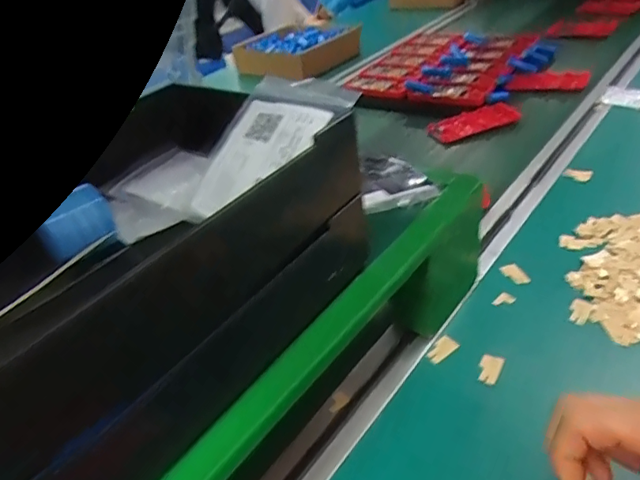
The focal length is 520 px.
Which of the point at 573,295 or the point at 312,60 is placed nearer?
the point at 573,295

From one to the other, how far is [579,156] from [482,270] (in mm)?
253

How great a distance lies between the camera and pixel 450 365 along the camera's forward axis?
16.08 inches

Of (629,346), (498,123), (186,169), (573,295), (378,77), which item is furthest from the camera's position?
(378,77)

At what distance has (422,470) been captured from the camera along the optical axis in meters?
0.41

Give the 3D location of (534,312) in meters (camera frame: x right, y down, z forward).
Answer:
(0.184, 0.062, 0.445)

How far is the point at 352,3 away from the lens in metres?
1.74

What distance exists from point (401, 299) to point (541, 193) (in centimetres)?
27.6

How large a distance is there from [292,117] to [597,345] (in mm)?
301

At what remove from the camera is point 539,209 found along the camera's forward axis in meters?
0.57

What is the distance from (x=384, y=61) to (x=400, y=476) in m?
0.79

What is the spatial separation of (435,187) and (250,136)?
176mm

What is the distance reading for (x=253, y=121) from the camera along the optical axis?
1.015 feet

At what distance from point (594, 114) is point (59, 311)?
27.66 inches

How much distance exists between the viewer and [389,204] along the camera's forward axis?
408 mm

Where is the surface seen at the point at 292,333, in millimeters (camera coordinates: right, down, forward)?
(-19, 64, 354)

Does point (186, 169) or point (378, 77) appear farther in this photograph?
point (378, 77)

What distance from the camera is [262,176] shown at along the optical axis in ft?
0.94

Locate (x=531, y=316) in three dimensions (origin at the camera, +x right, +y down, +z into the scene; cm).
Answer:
(17.9, 6.5, 44.0)

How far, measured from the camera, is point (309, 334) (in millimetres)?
357

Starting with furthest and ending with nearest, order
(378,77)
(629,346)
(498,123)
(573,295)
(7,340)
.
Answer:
(378,77) → (498,123) → (573,295) → (629,346) → (7,340)

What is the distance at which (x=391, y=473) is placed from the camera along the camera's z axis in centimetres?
42.1

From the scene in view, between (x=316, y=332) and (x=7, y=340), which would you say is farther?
(x=316, y=332)
